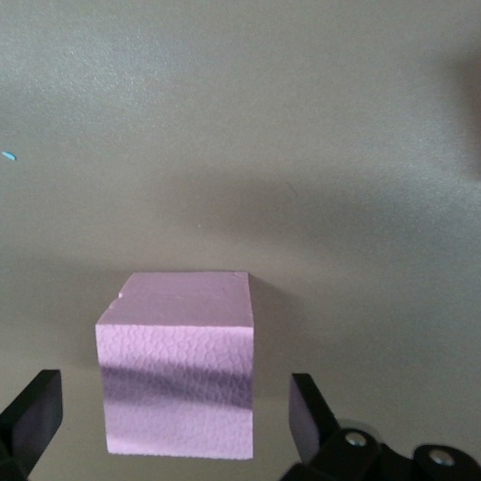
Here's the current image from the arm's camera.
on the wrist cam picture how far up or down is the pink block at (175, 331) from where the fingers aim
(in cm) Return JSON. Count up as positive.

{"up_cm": 3.1}

